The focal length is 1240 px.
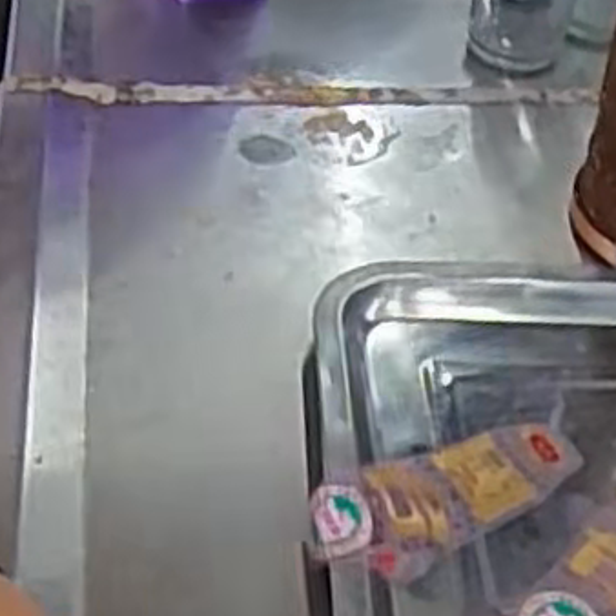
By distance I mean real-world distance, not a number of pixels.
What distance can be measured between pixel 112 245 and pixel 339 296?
0.330 ft

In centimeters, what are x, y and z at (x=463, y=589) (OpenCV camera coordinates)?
(5.2, 9.3, 42.5)

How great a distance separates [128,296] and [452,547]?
0.164 meters

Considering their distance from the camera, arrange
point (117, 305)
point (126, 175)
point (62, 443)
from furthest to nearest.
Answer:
point (126, 175) > point (117, 305) > point (62, 443)

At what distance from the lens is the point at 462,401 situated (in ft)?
1.588

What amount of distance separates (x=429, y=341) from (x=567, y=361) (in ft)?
0.186

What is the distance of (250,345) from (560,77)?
25.9 cm

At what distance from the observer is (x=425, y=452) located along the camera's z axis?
0.462 meters

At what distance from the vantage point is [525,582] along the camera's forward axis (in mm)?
427

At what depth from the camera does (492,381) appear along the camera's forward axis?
491 mm

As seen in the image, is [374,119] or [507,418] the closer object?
[507,418]

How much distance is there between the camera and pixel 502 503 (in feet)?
1.480

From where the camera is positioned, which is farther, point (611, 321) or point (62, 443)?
point (611, 321)

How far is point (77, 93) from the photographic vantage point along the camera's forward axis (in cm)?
58.5

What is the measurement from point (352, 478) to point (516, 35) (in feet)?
1.091

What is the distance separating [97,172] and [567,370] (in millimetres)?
223

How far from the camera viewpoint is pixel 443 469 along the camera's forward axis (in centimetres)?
45.5

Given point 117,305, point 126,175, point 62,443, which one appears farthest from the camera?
point 126,175

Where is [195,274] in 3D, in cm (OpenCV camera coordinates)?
(-4.6, -1.4, 51.7)

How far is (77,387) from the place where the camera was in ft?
1.540

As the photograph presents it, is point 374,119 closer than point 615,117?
No

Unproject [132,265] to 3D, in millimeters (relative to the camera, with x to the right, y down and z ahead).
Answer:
(-73, -18, 517)

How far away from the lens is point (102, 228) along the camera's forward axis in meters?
0.530
